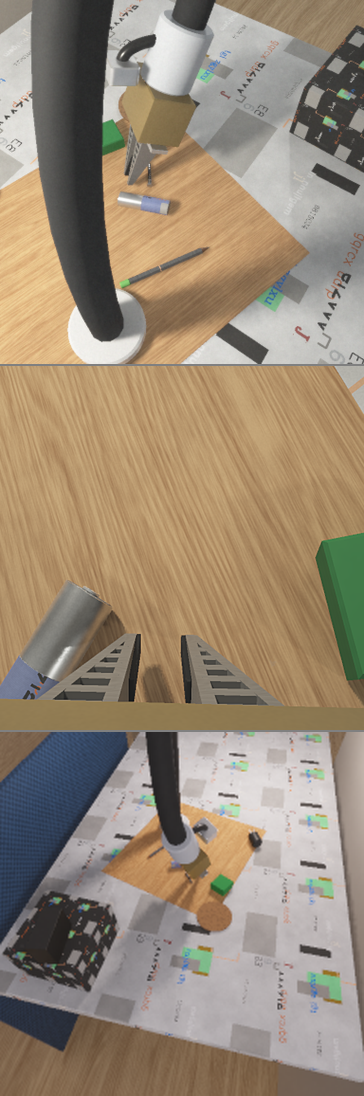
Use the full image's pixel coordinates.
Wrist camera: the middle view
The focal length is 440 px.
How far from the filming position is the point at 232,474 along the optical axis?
18.4cm

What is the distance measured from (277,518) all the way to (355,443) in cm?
4.2

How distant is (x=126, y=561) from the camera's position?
0.592ft

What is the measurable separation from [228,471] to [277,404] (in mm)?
35

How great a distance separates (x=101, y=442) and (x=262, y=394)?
0.239ft

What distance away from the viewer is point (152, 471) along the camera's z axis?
191mm

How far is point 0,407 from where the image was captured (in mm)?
217

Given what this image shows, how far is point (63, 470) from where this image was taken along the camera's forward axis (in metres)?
0.20

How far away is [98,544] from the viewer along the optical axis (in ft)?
0.61

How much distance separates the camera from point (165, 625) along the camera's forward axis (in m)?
0.17

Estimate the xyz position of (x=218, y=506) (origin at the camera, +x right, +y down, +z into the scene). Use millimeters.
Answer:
(15, -17, 180)

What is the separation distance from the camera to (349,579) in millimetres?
141

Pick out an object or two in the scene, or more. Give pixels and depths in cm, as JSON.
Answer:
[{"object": "battery", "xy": [56, 643], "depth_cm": 15.4}]

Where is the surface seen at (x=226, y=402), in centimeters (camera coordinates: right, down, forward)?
(1.9, -6.3, 19.4)
